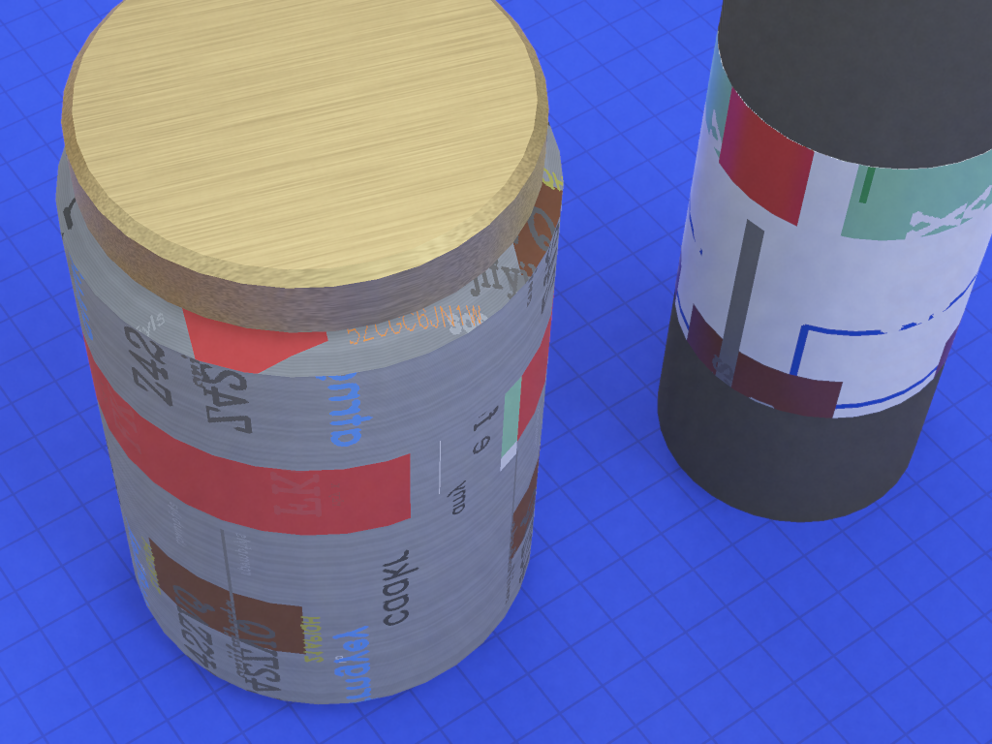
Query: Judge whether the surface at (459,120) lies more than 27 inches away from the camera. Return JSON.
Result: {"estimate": false}
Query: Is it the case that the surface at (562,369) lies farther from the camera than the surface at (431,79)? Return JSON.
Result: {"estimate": true}
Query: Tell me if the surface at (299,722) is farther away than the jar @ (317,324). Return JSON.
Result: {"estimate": true}
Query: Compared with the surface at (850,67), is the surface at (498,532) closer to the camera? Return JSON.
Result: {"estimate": false}
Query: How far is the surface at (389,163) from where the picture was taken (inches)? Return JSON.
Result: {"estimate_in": 12.4}
